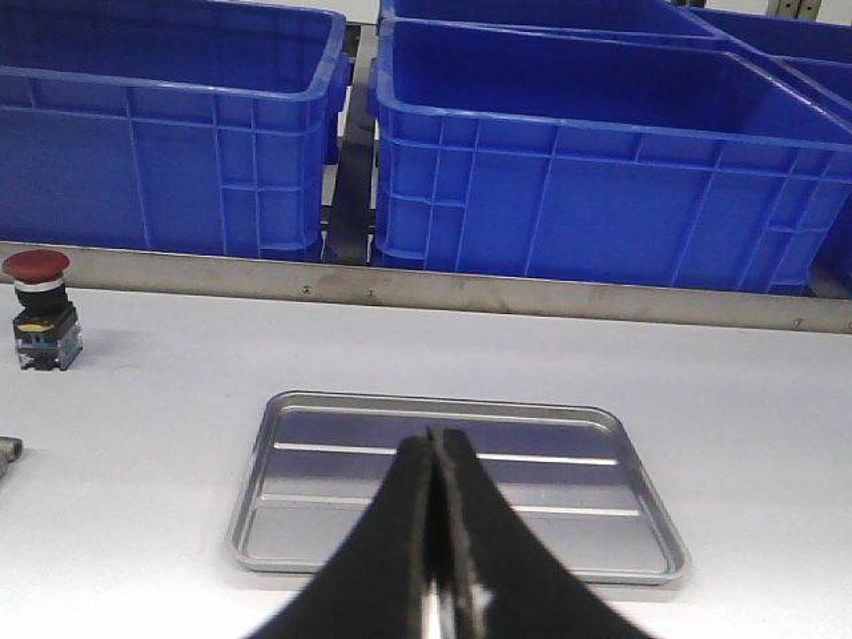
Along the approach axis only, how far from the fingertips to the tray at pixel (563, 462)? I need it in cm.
That'd be 25.6 cm.
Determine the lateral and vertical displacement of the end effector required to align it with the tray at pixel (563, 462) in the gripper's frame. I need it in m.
Shift 0.085 m right and 0.168 m down.
